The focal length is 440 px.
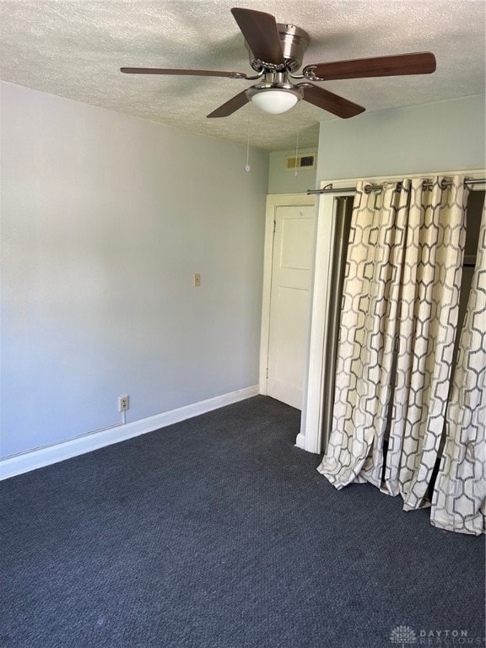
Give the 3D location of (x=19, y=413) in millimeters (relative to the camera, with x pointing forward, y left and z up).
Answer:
(2877, 1462, -589)

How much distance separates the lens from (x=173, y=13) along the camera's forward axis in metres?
1.64

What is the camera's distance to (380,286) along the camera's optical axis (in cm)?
268

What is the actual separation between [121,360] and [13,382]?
2.54 ft

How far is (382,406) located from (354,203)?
50.8 inches

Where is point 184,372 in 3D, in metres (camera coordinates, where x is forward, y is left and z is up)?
(3.84, 0.51, -0.42)

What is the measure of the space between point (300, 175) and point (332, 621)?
3.32 metres

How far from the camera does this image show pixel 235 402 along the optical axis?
4.30 meters

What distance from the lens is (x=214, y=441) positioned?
346 cm

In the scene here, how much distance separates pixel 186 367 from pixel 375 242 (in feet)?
6.34

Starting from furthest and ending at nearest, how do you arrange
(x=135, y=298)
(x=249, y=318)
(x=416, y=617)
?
(x=249, y=318) → (x=135, y=298) → (x=416, y=617)

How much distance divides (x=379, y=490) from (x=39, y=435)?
2.29 m

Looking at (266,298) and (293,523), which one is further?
(266,298)

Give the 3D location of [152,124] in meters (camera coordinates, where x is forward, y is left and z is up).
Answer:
(3.26, 0.67, 1.48)

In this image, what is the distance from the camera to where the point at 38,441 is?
9.83 feet

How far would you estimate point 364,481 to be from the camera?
291cm

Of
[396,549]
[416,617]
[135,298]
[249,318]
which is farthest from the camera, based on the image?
[249,318]

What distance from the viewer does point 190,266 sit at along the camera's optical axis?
3.72m

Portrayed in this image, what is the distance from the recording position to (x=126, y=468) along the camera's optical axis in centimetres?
304

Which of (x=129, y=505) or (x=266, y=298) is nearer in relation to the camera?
(x=129, y=505)

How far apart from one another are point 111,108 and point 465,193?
7.56 ft

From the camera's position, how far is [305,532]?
7.95ft

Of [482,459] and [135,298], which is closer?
[482,459]
